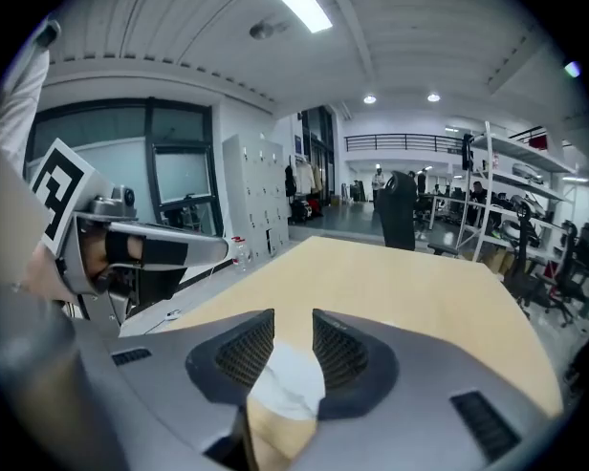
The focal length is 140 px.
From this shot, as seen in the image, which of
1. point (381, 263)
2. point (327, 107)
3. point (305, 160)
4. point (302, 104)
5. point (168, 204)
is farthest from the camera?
point (327, 107)

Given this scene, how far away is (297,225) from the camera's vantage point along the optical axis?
117.19 inches

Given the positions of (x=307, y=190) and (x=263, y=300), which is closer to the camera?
(x=263, y=300)

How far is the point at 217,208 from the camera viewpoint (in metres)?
2.18

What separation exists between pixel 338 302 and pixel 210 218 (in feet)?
8.10

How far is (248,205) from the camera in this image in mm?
1834

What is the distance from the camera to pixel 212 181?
2.01 m

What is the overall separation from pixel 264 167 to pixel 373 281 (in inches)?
79.03

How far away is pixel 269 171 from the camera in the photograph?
203.3cm

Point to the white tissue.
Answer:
[294,384]

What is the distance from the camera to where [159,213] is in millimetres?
1421

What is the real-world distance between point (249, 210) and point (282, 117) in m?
2.15

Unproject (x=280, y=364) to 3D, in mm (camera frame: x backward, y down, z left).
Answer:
(-214, 239, 25)

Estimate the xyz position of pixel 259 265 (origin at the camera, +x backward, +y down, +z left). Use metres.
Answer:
(-2.163, 0.455, 0.535)

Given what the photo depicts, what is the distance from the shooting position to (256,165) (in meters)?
1.83

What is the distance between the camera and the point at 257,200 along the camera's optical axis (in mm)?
1953

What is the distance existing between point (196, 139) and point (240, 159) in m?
0.90

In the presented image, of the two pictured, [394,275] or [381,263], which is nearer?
[394,275]
